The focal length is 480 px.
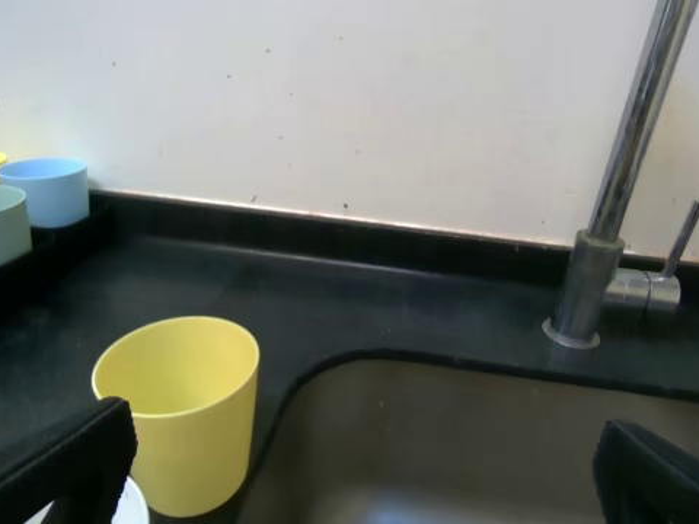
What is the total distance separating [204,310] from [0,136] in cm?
33.7

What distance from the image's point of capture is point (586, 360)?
15.31 inches

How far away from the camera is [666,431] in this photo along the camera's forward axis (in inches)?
14.07

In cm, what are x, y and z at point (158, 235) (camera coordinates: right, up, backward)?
(-21.6, 3.0, -54.4)

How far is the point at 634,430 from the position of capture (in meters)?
0.085

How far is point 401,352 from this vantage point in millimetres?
389

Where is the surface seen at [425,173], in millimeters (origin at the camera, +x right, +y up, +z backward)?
(77, 88, -478)

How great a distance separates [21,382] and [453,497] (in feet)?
1.046

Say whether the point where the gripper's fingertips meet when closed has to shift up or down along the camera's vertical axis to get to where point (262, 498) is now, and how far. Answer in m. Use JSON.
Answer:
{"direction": "down", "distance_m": 0.107}

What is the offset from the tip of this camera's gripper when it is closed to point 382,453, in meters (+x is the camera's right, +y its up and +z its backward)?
(0.022, -0.115, -0.262)

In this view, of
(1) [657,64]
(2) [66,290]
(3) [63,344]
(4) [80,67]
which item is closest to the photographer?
(1) [657,64]

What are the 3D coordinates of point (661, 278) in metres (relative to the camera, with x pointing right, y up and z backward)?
(0.256, -0.014, -0.380)

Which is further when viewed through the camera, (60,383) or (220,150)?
(220,150)

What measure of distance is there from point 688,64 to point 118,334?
534mm

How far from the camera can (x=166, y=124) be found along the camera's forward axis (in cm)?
50.1

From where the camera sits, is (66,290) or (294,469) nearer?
(294,469)

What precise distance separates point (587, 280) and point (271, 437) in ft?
0.888

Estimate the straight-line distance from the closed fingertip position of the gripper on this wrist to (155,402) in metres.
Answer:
0.206

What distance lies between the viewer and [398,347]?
39.4 centimetres

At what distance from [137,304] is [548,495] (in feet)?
1.227

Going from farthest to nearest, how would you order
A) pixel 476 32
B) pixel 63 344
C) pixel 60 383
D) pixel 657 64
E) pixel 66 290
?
1. pixel 66 290
2. pixel 476 32
3. pixel 63 344
4. pixel 60 383
5. pixel 657 64

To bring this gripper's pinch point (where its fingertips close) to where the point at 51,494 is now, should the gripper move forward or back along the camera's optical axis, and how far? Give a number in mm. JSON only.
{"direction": "back", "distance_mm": 26}

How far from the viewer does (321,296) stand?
46.0 centimetres

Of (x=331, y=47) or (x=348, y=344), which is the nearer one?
(x=348, y=344)

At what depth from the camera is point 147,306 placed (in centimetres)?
43.1

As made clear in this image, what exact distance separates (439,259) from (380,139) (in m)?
0.138

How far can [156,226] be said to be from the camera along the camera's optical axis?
540 mm
